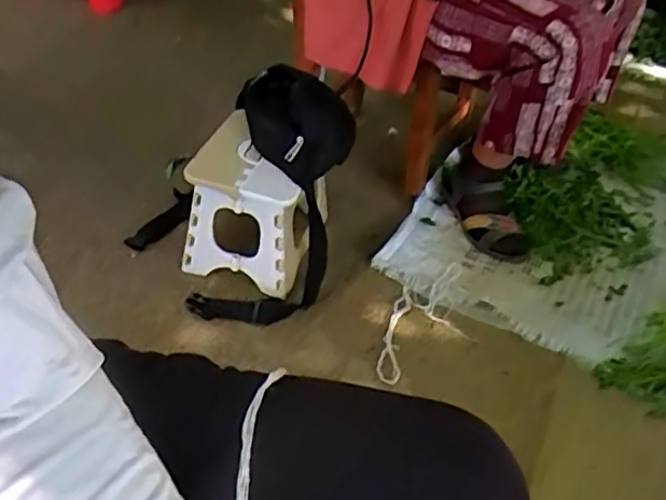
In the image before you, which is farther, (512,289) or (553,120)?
(512,289)

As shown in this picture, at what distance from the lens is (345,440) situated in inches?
16.82

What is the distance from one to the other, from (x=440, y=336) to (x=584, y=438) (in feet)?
0.823

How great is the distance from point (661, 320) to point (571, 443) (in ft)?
0.833

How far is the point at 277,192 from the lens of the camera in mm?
971

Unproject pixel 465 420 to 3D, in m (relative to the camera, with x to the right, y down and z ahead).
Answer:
(0.085, 0.110, 0.420)

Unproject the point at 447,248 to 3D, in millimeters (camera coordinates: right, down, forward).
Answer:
(210, -3, 1191)

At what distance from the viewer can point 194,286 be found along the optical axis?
110.3cm

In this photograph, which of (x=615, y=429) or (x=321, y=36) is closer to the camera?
(x=615, y=429)

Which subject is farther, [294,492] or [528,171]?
[528,171]

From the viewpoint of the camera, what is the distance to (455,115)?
1.407 m

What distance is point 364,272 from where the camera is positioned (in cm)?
111.7

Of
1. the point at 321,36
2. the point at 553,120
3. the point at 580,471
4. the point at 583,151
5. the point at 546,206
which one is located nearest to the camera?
the point at 580,471

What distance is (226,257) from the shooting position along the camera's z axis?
1.046 metres

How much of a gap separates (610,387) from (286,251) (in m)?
0.532

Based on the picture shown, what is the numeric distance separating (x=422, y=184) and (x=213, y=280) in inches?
18.56

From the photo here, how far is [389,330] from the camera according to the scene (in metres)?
1.026

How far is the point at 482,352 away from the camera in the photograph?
1005 mm

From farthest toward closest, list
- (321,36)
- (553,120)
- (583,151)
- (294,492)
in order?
(583,151), (321,36), (553,120), (294,492)

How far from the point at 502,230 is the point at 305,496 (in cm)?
85.6

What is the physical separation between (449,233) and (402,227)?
0.090 metres

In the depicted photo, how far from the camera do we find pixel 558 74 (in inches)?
37.22

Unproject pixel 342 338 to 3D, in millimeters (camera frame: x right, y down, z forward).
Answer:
(14, 141, 1031)
